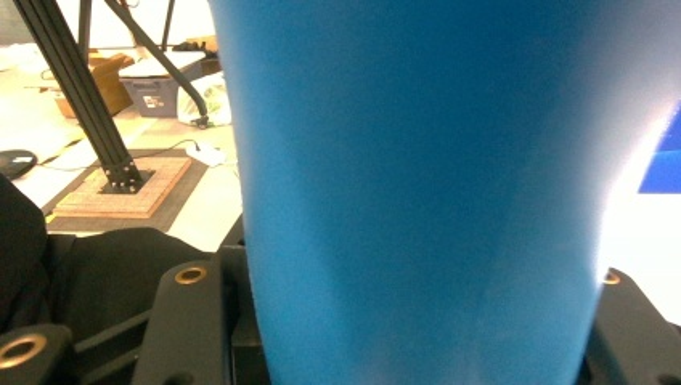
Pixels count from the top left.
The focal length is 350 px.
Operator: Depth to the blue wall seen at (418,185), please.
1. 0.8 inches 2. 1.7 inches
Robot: 2
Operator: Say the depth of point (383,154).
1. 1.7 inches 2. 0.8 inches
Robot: 1
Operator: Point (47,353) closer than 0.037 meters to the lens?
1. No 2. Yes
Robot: 1
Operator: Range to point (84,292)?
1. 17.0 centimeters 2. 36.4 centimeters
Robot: 2
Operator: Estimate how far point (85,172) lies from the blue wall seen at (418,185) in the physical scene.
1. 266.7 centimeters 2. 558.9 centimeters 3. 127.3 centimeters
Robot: 1
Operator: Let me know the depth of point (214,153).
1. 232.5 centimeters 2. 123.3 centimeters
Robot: 1
